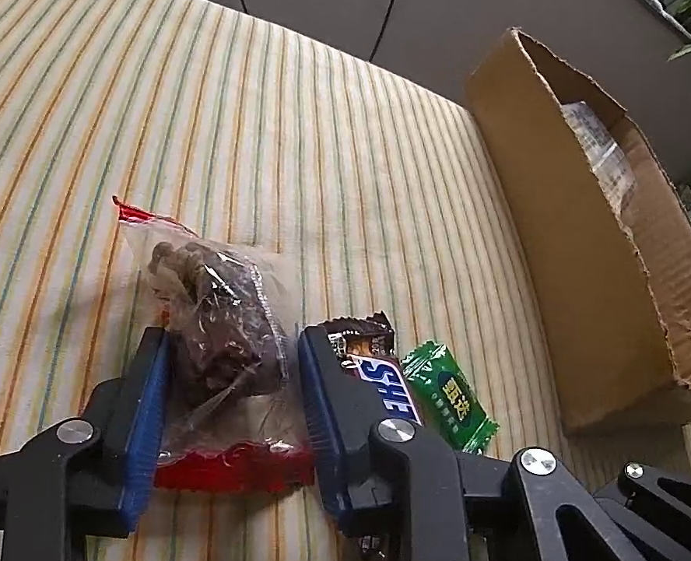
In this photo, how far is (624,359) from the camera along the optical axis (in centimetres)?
18.1

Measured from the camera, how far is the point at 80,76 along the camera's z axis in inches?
5.96

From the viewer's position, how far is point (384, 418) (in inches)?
3.53

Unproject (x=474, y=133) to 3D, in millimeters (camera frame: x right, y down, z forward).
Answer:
(87, -92, 295)

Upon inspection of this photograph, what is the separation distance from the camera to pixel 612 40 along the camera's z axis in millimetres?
576

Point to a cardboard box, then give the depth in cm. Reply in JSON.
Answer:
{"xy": [611, 246], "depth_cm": 19.5}

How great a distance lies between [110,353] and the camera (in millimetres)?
114

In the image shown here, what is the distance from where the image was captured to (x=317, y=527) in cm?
12.1

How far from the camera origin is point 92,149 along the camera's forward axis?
0.14 metres

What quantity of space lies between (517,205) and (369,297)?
13.2 centimetres

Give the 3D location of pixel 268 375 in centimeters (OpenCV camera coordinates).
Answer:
(-1.7, 2.2, 10.6)

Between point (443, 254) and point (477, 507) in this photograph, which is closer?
point (477, 507)

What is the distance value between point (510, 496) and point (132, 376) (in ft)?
0.25

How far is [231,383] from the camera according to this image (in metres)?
0.10

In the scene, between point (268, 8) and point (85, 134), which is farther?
point (268, 8)

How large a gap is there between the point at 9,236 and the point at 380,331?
12.0cm

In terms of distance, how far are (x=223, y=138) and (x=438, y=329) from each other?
113 mm

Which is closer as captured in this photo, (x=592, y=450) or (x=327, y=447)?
(x=327, y=447)
